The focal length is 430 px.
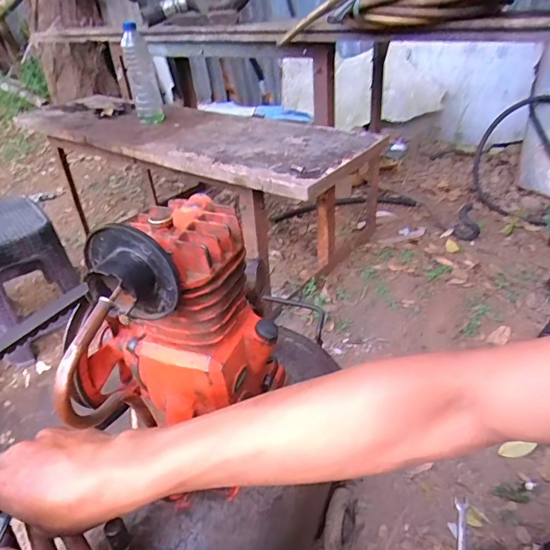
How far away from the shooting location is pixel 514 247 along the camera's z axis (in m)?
1.27

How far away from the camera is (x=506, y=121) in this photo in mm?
1581

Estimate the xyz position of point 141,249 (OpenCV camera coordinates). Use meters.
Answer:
(-0.094, -0.018, 0.304)

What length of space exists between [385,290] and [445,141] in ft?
3.65

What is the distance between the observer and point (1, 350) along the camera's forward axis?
0.35m

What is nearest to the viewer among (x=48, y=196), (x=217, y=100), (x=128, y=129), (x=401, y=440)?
(x=401, y=440)

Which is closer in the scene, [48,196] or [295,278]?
[295,278]

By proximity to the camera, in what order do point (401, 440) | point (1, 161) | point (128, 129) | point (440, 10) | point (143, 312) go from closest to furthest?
point (401, 440), point (143, 312), point (440, 10), point (128, 129), point (1, 161)

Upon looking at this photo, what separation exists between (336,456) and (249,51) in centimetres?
96.5

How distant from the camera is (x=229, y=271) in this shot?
1.191 ft

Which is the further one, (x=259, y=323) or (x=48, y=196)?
(x=48, y=196)

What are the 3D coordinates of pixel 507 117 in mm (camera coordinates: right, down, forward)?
(835, -567, 1548)

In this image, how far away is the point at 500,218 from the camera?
1407 millimetres

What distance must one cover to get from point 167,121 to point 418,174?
1068mm

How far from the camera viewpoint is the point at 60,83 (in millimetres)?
2402

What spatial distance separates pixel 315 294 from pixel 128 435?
86.4 centimetres

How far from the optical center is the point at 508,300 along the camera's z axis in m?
1.05

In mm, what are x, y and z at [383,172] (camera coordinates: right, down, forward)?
(451, -424, 1787)

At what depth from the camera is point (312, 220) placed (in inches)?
59.54

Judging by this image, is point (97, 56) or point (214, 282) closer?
point (214, 282)

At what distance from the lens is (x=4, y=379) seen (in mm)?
966

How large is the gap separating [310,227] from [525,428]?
4.103ft

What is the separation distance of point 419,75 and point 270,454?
177.9 centimetres
